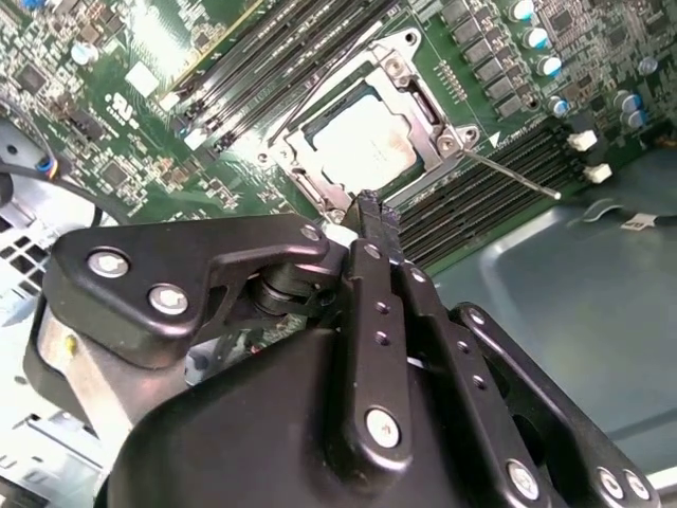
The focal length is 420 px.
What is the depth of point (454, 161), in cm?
22.0
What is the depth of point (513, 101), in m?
0.20
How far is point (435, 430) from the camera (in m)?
0.08
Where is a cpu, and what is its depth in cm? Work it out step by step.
Location: (364, 138)
Edges: (328, 176), (401, 119)
Size in pixels = sqrt((401 - 328)**2 + (176 - 119)**2) = 93 px
Real size ~ 4.7 cm
Depth = focal length * real size / size in pixels = 420 * 4.7 / 93 = 21.2 cm
